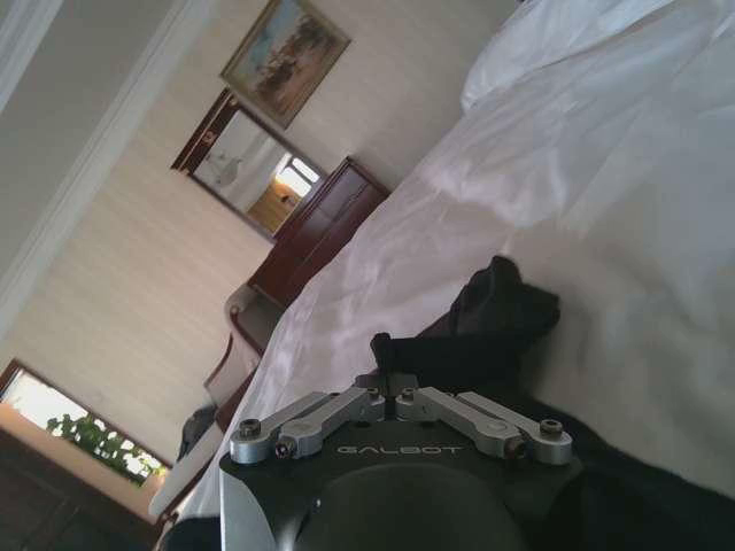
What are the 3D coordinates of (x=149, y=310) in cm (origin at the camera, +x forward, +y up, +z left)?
(384.8, -27.5, 183.3)

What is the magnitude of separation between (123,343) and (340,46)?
10.035ft

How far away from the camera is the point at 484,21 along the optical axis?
3.176m

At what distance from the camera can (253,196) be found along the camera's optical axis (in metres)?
3.532

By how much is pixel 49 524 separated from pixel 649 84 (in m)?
5.346

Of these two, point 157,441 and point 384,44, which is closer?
point 384,44

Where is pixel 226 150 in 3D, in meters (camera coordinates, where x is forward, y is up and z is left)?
(3.439, 0.978, 1.046)

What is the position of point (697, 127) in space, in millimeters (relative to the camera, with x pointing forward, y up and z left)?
(246, 83, -183)

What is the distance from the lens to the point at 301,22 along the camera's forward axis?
3.216 meters

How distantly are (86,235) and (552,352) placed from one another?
4.211 m

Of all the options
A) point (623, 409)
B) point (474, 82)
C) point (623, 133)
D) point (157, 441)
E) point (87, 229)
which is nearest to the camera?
point (623, 409)

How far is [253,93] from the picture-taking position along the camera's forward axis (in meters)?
3.353

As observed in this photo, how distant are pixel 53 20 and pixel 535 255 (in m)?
3.005

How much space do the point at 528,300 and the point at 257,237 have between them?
3.529 meters

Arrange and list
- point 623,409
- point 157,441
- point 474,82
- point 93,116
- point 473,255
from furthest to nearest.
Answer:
point 157,441
point 93,116
point 474,82
point 473,255
point 623,409

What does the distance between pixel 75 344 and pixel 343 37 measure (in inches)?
135.05

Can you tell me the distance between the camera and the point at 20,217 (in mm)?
3311

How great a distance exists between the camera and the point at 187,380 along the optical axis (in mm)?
4010

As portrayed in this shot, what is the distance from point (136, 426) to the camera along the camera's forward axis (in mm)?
4150

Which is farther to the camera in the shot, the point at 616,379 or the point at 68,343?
the point at 68,343

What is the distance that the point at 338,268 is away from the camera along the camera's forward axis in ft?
4.035

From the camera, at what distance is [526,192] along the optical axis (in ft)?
1.445

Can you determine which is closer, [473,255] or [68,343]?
[473,255]
